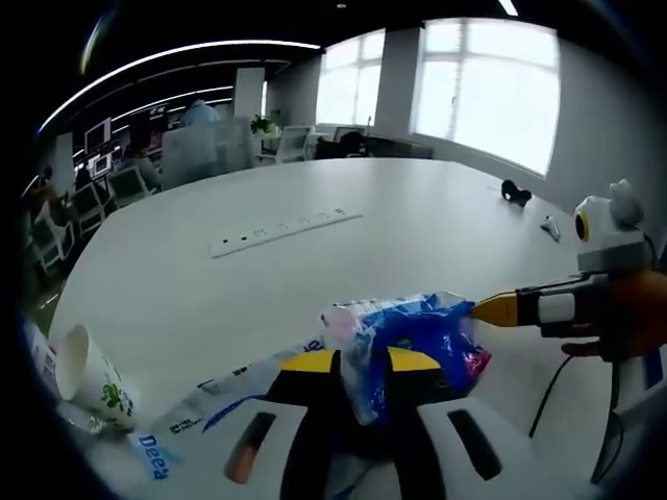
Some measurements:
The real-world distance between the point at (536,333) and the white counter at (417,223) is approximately 307 mm.
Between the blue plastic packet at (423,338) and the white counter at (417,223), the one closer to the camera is the blue plastic packet.
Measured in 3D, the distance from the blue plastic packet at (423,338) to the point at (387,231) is 260 mm.
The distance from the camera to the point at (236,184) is 583 mm.
